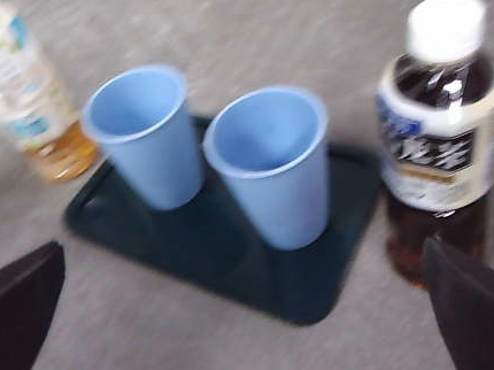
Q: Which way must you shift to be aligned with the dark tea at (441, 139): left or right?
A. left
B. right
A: B
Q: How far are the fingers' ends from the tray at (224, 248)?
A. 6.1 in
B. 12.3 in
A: B
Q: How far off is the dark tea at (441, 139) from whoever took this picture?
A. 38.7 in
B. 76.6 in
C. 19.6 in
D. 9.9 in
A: D
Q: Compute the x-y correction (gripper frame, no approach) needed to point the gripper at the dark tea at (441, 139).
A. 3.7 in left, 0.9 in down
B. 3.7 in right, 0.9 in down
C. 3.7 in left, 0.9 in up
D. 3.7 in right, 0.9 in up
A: B
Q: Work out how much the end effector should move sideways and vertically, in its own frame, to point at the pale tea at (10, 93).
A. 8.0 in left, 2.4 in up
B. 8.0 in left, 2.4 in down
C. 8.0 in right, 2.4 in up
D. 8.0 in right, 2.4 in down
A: B
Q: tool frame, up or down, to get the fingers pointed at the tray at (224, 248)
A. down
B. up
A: A
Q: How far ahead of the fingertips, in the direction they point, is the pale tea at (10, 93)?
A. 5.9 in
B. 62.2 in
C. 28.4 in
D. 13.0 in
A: D
